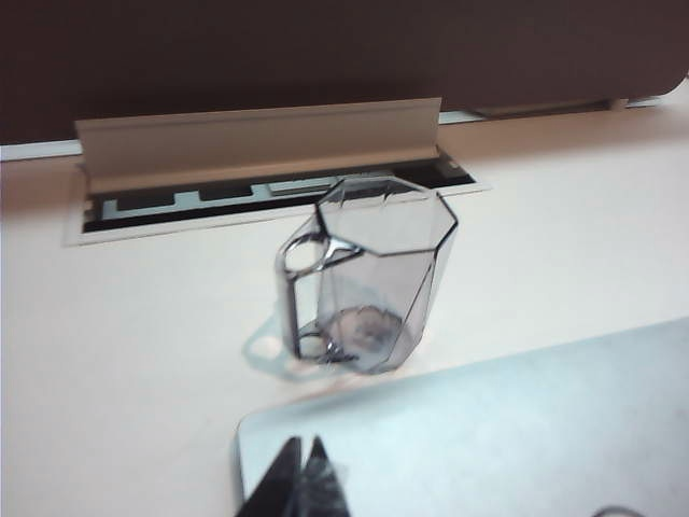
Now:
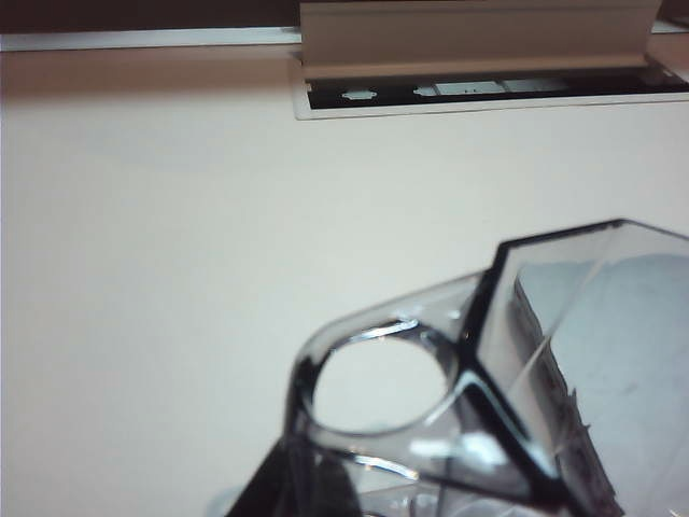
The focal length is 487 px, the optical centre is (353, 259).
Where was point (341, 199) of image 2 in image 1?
[91, 344]
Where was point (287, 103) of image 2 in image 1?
[58, 229]
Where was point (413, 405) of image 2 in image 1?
out of view
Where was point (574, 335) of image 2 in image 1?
hidden
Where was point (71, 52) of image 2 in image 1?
out of view
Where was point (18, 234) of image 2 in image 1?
out of view
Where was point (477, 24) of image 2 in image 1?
[270, 130]
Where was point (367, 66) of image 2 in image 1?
[162, 175]
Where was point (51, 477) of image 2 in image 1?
out of view
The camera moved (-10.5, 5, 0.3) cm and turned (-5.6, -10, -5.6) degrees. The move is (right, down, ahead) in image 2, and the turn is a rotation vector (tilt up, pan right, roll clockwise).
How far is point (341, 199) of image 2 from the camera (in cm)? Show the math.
In image 1: (91, 344)
Lens distortion: small
Without the rotation = (91, 344) rotated by (5.6, 10, 5.6) degrees = (190, 271)
Shift in x = 190 - 341 = -151 px
Pixels from centre = 190 - 353 = -163 px
Depth = (focal length * move right - pixels from centre * move ahead) / shift = (487 * (-10.5) - (-163) * 0.3) / (-151) = (-5113.5 - (-48.9)) / (-151) = -5064.6 / (-151) = 33.5 cm
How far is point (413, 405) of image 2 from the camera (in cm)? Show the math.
In image 1: out of view, so can't triangulate
Depth ~ 21.9 cm
